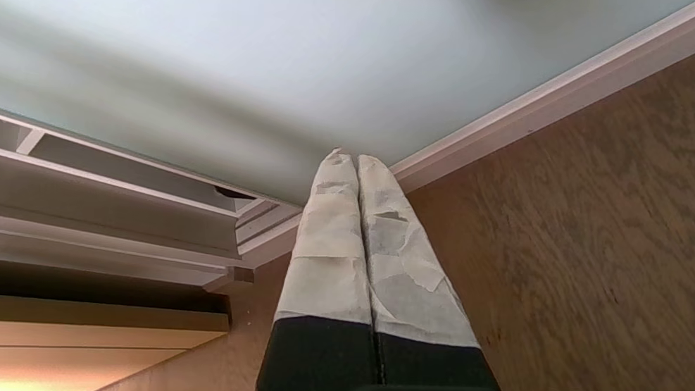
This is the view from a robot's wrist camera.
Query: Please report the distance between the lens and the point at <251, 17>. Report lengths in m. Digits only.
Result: 0.446
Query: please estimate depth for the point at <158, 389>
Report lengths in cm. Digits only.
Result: 118.7
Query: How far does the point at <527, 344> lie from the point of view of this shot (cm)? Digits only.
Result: 67.4
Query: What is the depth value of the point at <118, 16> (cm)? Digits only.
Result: 41.1
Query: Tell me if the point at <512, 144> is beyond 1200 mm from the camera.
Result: Nope
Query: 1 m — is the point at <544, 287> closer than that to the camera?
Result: Yep
